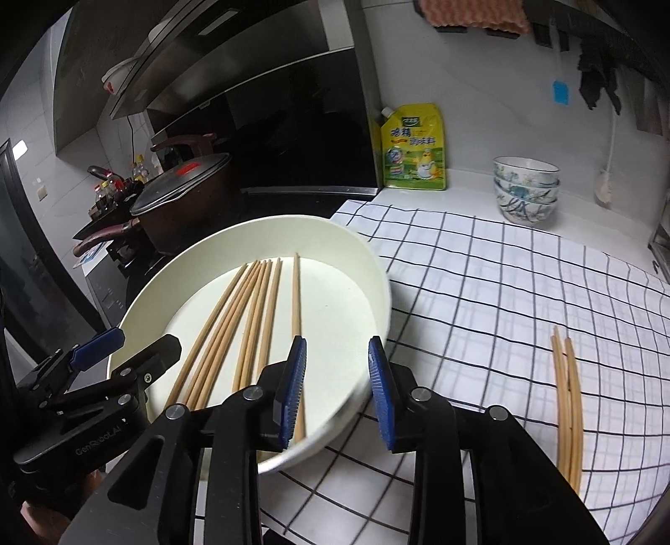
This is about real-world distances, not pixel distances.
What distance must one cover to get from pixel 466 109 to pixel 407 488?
0.548m

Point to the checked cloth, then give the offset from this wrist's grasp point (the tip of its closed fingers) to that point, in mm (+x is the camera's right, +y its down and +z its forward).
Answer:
(482,267), offset (182, -59, 157)

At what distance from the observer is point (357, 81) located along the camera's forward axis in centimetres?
33.7

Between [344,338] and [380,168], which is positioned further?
[380,168]

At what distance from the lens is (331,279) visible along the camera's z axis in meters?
0.285

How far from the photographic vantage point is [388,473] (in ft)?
0.506

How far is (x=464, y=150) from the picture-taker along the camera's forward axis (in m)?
0.404

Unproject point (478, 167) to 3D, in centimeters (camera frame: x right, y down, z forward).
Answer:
(27.7, -23.2, 41.1)

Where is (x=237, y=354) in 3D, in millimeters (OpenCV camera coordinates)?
(-97, 67, 233)

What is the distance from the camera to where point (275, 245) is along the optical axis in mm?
322

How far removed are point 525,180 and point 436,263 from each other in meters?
0.192

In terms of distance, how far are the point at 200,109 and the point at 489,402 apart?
0.844 meters

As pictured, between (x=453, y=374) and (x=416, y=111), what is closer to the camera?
(x=453, y=374)

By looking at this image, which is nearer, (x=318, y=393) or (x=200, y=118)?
(x=318, y=393)

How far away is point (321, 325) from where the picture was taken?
243 mm

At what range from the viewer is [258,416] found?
70 millimetres

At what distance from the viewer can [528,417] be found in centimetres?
15.3

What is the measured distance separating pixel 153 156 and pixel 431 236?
3.608 feet
